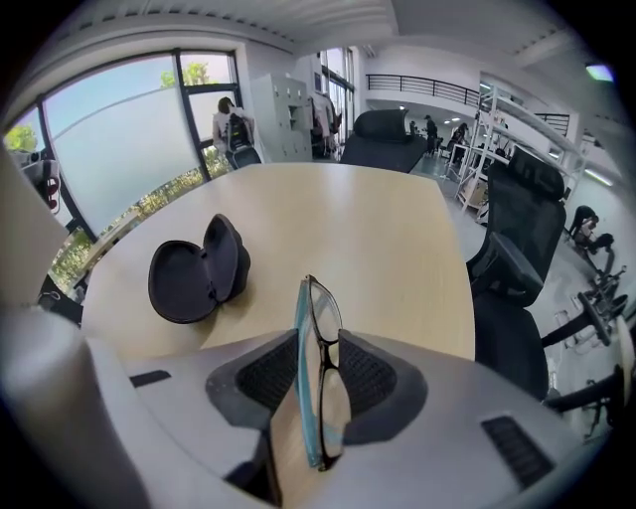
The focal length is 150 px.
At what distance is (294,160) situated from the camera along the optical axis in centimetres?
229.1

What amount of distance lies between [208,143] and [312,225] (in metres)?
2.531

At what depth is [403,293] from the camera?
0.164 meters

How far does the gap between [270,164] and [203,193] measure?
1.230 feet

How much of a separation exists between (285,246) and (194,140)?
2.477m

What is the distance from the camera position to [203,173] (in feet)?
5.506

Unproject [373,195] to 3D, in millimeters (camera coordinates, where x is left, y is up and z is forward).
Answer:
(-145, 158, 351)

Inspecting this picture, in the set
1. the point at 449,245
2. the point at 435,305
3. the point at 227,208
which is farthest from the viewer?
the point at 227,208

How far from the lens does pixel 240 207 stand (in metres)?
0.363

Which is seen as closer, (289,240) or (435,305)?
(435,305)

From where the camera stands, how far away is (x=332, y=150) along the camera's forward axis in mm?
3197

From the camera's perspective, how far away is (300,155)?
2357mm

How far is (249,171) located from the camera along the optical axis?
0.662m

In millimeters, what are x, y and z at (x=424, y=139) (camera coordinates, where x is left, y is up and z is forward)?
(-436, 473, 430)

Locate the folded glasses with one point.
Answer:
[325, 312]

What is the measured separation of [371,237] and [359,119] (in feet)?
2.694

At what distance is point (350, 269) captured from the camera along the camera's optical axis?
19.7 cm
